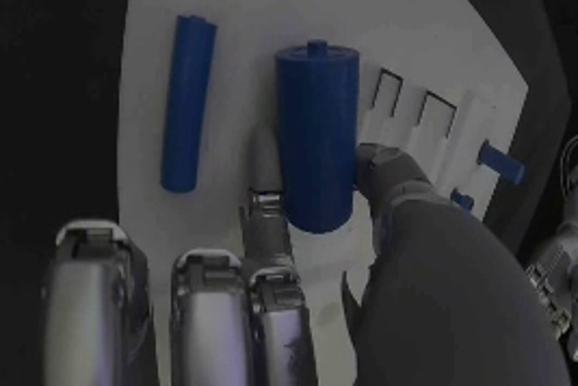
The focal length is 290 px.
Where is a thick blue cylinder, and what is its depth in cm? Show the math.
Position in the image: (319, 129)
Edge pixels: (276, 136), (356, 136)
Size in the image = 356 − 276 = 80 px
True size ≈ 3.3 cm
Distance from the camera = focal length × true size / size in the image = 290 × 3.3 / 80 = 12.0 cm
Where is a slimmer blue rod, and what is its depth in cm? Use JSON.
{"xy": [189, 100], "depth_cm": 9.2}
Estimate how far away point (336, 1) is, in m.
0.127
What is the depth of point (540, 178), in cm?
48.0
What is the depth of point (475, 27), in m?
0.193
